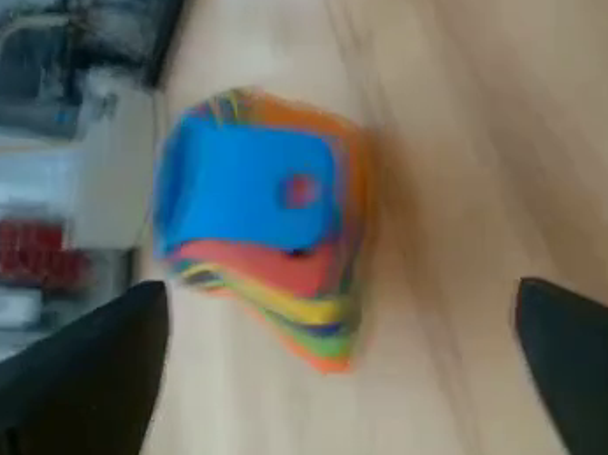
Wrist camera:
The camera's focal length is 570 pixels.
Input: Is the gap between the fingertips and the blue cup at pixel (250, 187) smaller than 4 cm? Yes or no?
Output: no
